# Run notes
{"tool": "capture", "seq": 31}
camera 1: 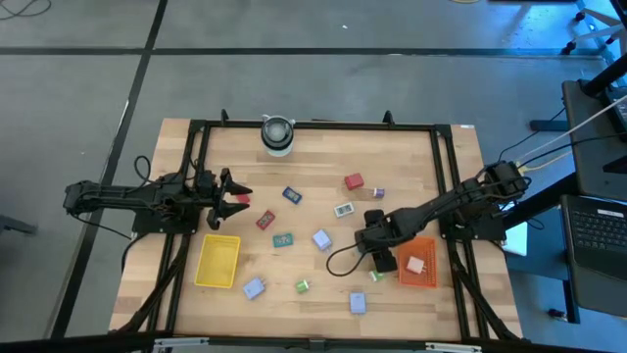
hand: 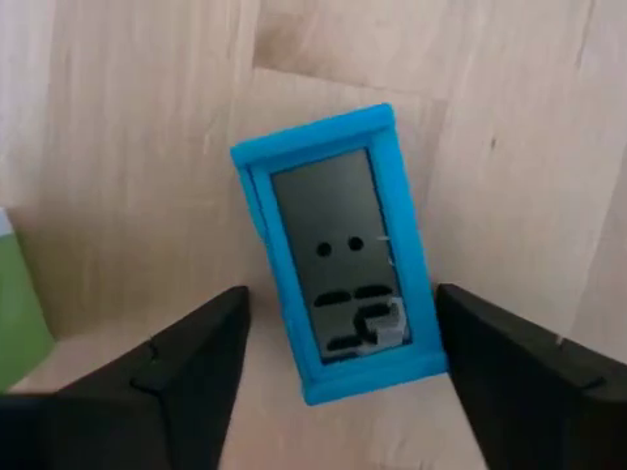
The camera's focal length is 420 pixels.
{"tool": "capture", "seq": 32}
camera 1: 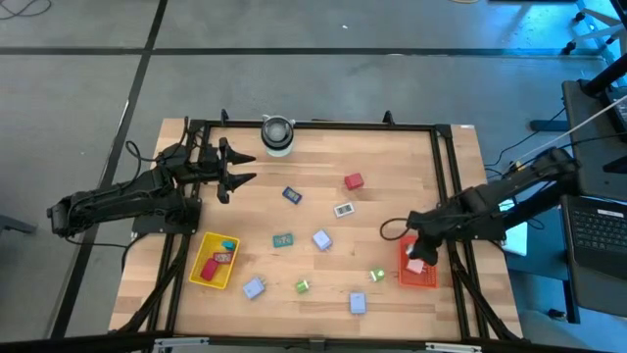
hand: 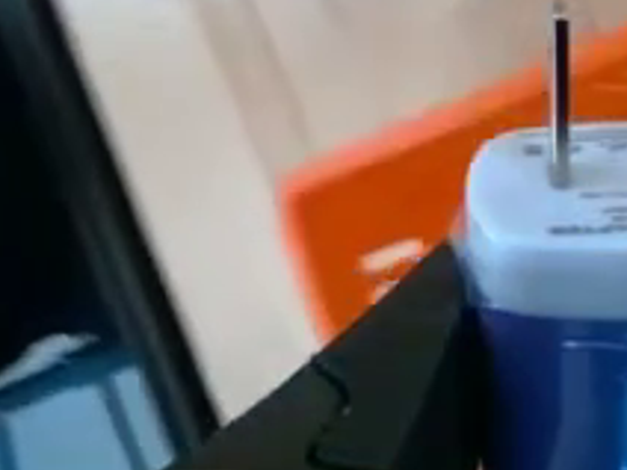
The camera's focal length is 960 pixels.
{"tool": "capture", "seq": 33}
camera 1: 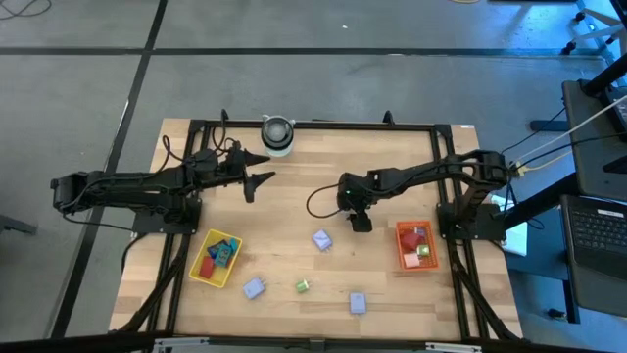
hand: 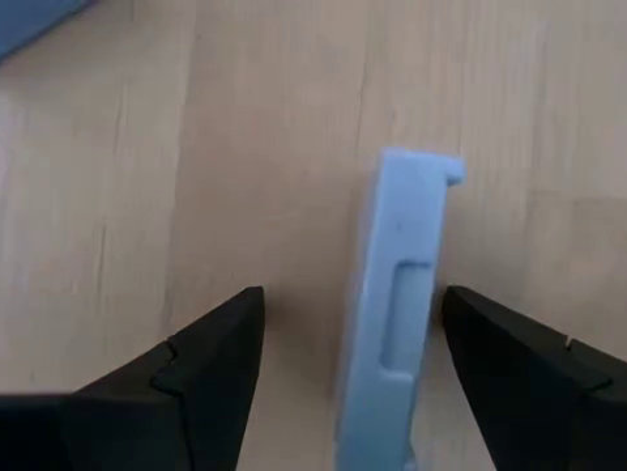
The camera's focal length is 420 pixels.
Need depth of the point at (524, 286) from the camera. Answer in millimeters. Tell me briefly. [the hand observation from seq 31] 107mm from the camera.
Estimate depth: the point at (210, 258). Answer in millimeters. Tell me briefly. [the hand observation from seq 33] Close to 109mm.
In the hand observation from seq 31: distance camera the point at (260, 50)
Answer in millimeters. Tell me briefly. Estimated at 95mm.
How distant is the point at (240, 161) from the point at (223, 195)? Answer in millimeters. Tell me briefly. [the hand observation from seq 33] Approximately 10mm.
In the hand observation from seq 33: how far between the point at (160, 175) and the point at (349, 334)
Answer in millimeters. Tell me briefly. Straight line: 62mm.
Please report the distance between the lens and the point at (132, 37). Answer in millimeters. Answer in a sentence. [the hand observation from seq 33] I'd say 110mm.
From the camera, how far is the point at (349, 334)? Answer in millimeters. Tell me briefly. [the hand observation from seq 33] 99mm.
